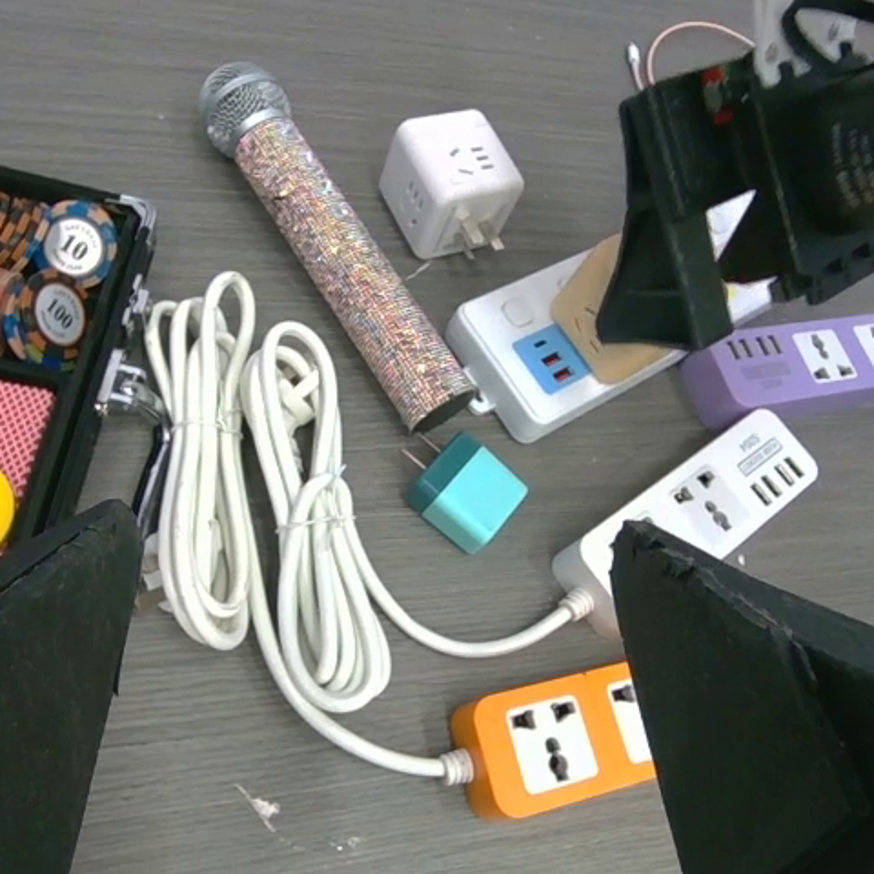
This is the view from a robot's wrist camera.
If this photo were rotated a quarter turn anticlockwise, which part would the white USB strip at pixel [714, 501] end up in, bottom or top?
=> Top.
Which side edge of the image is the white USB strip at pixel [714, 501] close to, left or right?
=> Right.
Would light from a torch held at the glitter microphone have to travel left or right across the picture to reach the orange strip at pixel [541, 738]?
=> Right.
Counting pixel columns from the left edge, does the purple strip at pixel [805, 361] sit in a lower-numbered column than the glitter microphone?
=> No.
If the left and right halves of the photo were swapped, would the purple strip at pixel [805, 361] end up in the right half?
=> No.
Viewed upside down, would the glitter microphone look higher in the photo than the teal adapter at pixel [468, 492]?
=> No.
